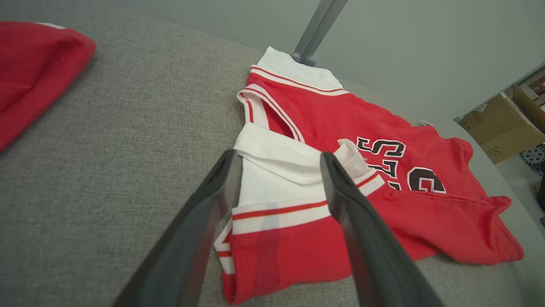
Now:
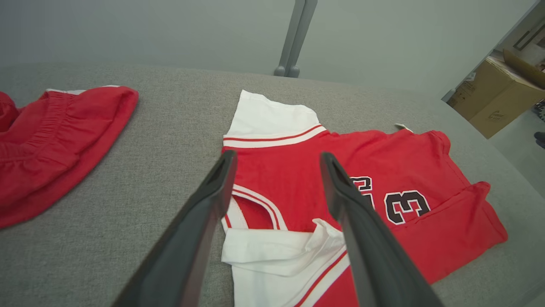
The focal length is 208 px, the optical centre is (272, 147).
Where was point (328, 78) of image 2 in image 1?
[343, 78]
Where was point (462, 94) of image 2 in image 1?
[467, 123]
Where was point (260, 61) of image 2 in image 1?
[274, 41]
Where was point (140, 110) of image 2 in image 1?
[93, 76]
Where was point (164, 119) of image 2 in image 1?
[132, 98]
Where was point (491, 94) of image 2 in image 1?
[498, 129]
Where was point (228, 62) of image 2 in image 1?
[236, 34]
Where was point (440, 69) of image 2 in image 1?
[456, 94]
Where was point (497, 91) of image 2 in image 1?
[504, 128]
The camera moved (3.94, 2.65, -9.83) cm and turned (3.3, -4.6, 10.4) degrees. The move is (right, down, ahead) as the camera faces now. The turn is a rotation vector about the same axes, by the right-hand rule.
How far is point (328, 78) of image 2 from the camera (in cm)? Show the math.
In image 1: (343, 78)
Lens distortion: small
Without the rotation = (343, 78) rotated by (-3.3, 4.6, -10.4) degrees = (348, 76)
Shift in x = 348 − 328 = 20 px
Pixels from centre = 348 − 272 = 76 px
Depth = (focal length × move right − pixels from centre × move ahead) ÷ shift = (208 × 3.94 − 76 × (-9.83)) ÷ 20 = (819.52 − (-747.08)) ÷ 20 = 1566.6 ÷ 20 = 78.3 cm
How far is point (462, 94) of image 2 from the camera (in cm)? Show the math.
In image 1: (467, 123)
Lens distortion: too large to triangulate
Estimated depth ≈ 96.9 cm
